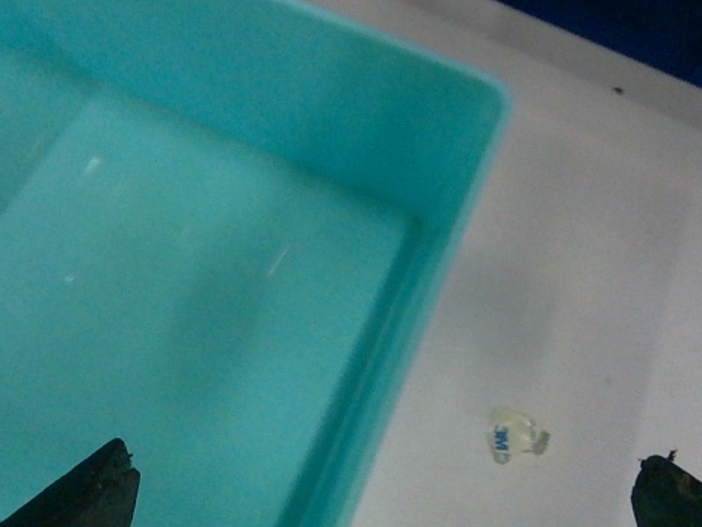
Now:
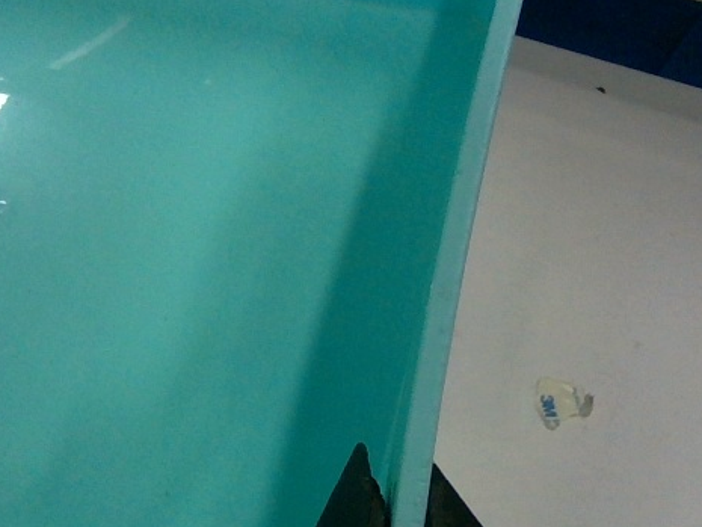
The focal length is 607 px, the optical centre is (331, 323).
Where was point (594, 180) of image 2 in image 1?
[592, 192]
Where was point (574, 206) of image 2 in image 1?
[566, 219]
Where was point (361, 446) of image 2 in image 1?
on the gripper
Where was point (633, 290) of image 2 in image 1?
[614, 320]
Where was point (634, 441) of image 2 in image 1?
[587, 485]
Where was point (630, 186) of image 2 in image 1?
[631, 203]
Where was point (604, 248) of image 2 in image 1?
[591, 270]
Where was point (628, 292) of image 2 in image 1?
[609, 321]
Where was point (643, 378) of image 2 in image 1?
[609, 417]
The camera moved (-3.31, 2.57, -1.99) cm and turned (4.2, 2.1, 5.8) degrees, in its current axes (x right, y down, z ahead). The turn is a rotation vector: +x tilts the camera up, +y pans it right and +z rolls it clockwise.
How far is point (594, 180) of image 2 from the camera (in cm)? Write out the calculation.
In image 1: (592, 192)
Lens distortion: small
Without the rotation = (592, 192) rotated by (-4.2, -2.1, -5.8) degrees = (551, 216)
Shift in x = 551 - 594 = -43 px
Pixels from centre = 551 - 331 = 220 px
Depth = (focal length * move right - pixels from centre * move ahead) / shift = (607 * (-3.31) - 220 * (-1.99)) / (-43) = (-2009.17 - (-437.8)) / (-43) = -1571.37 / (-43) = 36.5 cm
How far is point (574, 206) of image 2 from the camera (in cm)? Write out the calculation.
In image 1: (566, 219)
Lens distortion: small
Without the rotation = (566, 219) rotated by (-4.2, -2.1, -5.8) degrees = (529, 244)
Shift in x = 529 - 574 = -45 px
Pixels from centre = 529 - 331 = 198 px
Depth = (focal length * move right - pixels from centre * move ahead) / shift = (607 * (-3.31) - 198 * (-1.99)) / (-45) = (-2009.17 - (-394.02)) / (-45) = -1615.15 / (-45) = 35.9 cm
